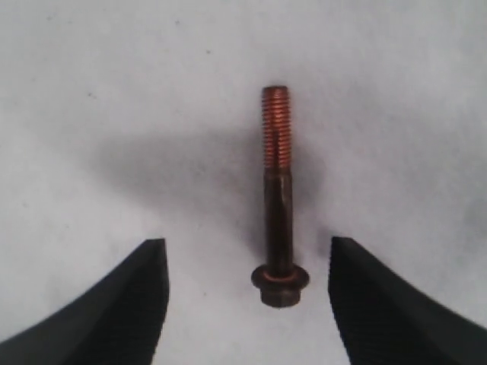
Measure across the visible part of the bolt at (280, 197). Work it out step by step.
Actual span ≈ 7.5 cm
Opposite edges: (280, 86), (280, 307)
Span in the image = 307 - 86 = 221 px
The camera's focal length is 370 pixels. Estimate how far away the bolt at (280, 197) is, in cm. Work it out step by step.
Depth = focal length * actual span / span in the image = 370 * 7.5 / 221 = 12.6 cm
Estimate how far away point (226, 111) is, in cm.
13.8
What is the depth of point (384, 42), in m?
0.12
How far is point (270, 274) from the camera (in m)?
0.13
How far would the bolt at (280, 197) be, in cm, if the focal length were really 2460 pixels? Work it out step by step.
Depth = focal length * actual span / span in the image = 2460 * 7.5 / 221 = 83.5 cm
